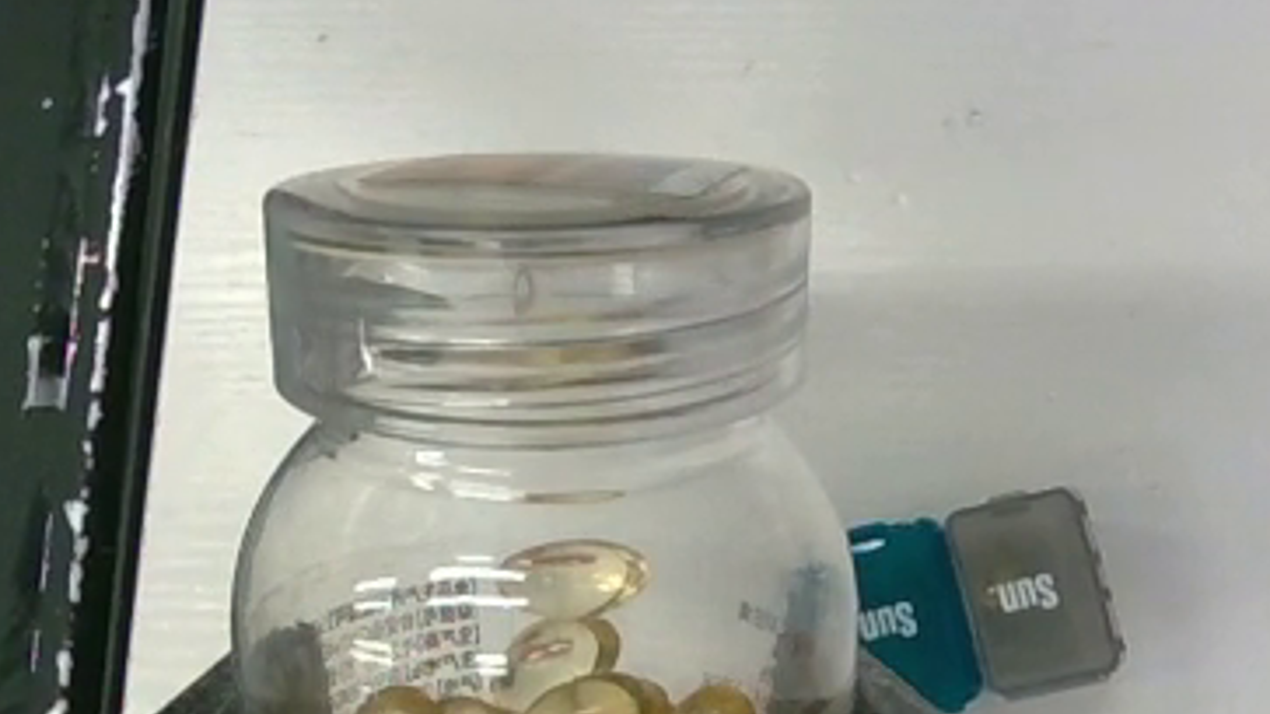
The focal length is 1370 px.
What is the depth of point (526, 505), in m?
0.089
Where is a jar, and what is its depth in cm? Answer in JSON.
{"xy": [547, 593], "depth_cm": 8.9}
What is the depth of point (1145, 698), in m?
0.286
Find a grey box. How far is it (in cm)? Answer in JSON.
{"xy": [1030, 561], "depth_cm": 27.3}
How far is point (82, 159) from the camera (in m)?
0.344
